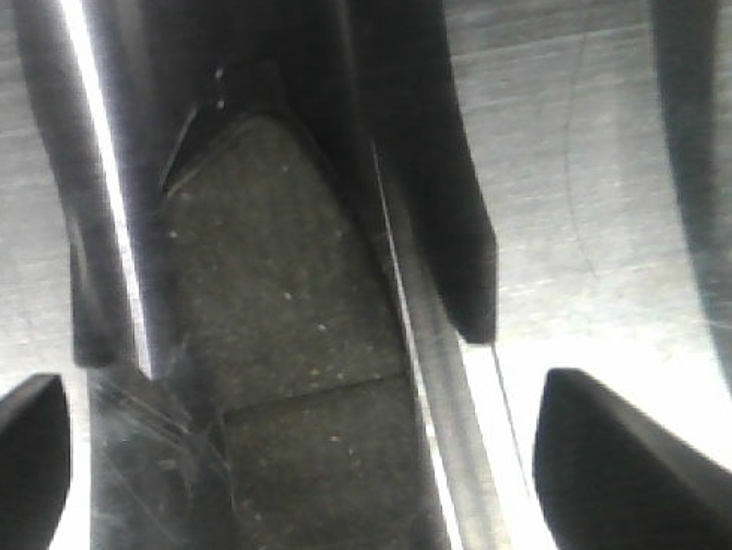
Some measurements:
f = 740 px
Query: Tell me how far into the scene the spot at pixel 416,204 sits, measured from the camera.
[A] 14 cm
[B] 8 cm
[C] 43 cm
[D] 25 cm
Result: A
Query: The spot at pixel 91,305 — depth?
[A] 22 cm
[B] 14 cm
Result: B
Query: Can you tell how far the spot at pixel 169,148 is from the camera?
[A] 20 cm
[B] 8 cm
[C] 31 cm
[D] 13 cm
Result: D
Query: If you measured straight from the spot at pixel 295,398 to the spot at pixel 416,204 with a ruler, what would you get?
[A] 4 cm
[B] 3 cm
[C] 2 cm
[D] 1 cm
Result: A
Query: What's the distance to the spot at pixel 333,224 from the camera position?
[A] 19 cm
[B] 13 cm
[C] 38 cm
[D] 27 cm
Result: B
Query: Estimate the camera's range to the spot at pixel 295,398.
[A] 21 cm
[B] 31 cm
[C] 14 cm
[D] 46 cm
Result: C
